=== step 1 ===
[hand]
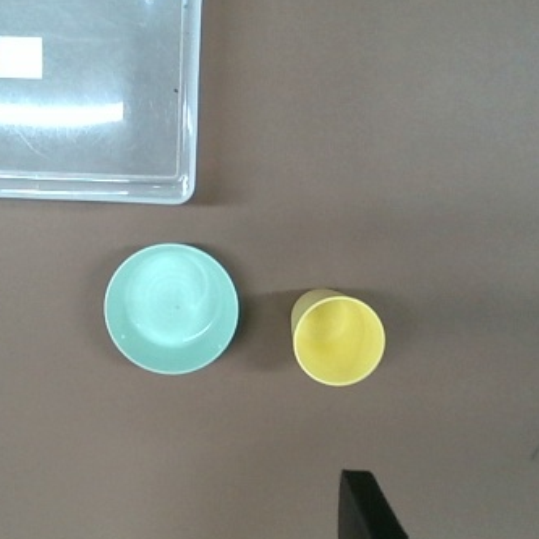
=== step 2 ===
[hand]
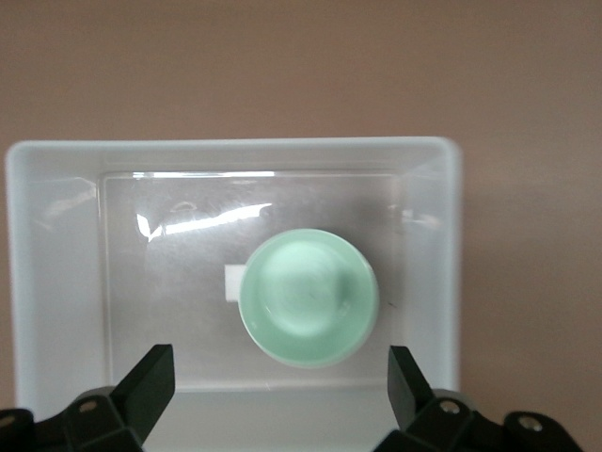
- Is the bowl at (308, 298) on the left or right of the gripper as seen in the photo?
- right
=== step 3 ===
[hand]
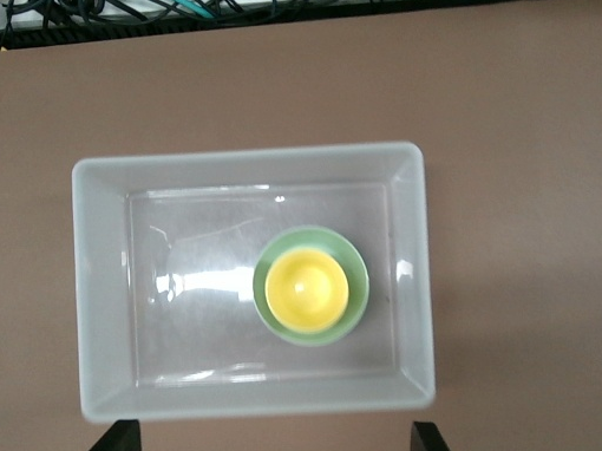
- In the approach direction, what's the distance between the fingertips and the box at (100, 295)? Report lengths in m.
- 0.283 m
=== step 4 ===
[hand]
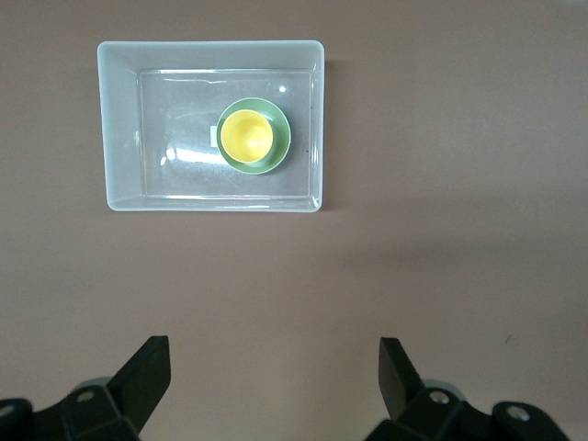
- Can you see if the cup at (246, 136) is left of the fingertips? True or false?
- true
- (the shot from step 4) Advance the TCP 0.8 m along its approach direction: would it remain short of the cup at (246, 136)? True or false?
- false
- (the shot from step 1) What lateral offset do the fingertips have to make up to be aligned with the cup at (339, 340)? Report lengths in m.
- 0.136 m right
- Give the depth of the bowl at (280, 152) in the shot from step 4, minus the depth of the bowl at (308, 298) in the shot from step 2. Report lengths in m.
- 0.188 m
